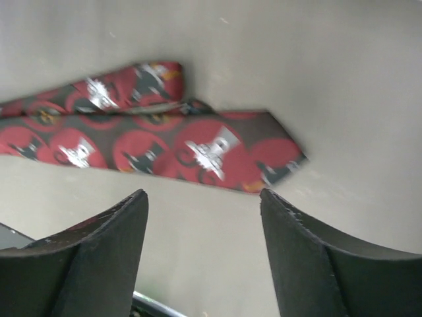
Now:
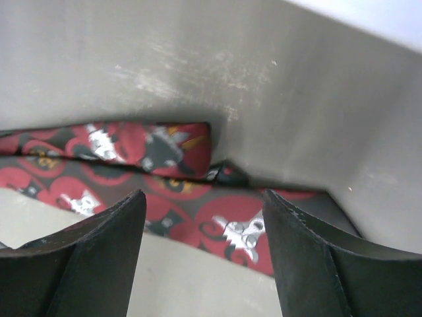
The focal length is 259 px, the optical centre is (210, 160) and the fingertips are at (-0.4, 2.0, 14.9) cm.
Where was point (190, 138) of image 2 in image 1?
[169, 72]
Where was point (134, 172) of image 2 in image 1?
[124, 116]
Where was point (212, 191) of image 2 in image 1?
[185, 120]
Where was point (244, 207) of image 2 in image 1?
[209, 129]
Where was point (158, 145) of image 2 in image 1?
[144, 79]
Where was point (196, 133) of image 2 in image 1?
[172, 68]
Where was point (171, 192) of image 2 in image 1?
[153, 125]
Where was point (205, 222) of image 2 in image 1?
[180, 149]
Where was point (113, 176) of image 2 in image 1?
[107, 121]
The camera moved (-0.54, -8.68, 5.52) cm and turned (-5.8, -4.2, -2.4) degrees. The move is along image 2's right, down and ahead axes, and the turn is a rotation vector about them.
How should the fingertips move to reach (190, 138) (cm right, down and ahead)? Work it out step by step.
Match in image 1: (169, 72)
Lens distortion: small
Without the rotation = (169, 72) rotated by (5.8, 4.2, 2.4) degrees = (191, 41)
Shift in y = 41 − 138 = -97 px
Pixels from centre = 41 − 160 = -119 px
Depth = (focal length × move down − pixels from centre × move ahead) / shift = (259 × (-8.68) − (-119) × 5.52) / (-97) = (-2248.12 − (-656.88)) / (-97) = -1591.24 / (-97) = 16.4 cm
Right of the camera = (x − centre x) × depth / focal length = (190 − 210) × 16.4 / 259 = -1.3 cm
Down from the camera = (y − centre y) × depth / focal length = (138 − 160) × 16.4 / 259 = -1.4 cm
Offset = (right, down, depth) − fingertips = (-1.3, -1.4, 16.4) − (-0.4, 2.0, 14.9) = (-0.9, -3.4, 1.5) cm
If I closed now, would that point be between the fingertips? no
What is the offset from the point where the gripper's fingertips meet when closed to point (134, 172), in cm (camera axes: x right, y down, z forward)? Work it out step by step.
Match in image 1: (124, 116)
Lens distortion: small
Without the rotation = (124, 116) rotated by (5.8, 4.2, 2.4) degrees = (145, 86)
Shift in y = 86 − 172 = -86 px
Pixels from centre = 86 − 160 = -74 px
Depth = (focal length × move down − pixels from centre × move ahead) / shift = (259 × (-8.68) − (-74) × 5.52) / (-86) = (-2248.12 − (-408.48)) / (-86) = -1839.64 / (-86) = 21.4 cm
Right of the camera = (x − centre x) × depth / focal length = (134 − 210) × 21.4 / 259 = -6.3 cm
Down from the camera = (y − centre y) × depth / focal length = (172 − 160) × 21.4 / 259 = 1.0 cm
Offset = (right, down, depth) − fingertips = (-6.3, 1.0, 21.4) − (-0.4, 2.0, 14.9) = (-5.9, -1.0, 6.5) cm
If I closed now, would that point be between the fingertips? no
